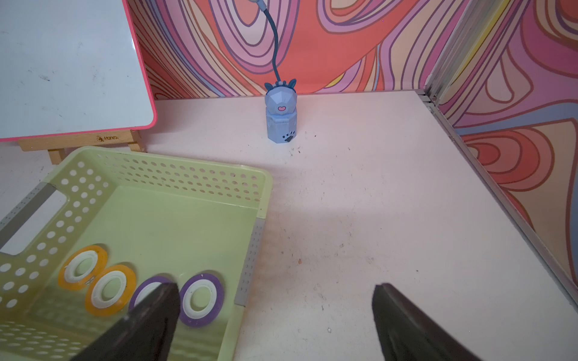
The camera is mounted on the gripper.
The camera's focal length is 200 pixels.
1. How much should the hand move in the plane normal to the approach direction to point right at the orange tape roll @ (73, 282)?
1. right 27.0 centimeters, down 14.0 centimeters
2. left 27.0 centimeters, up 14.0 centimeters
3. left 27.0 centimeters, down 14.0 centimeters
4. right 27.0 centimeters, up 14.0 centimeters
3.
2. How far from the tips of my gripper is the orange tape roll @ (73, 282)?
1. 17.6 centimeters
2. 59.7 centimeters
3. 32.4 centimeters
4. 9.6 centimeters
3.
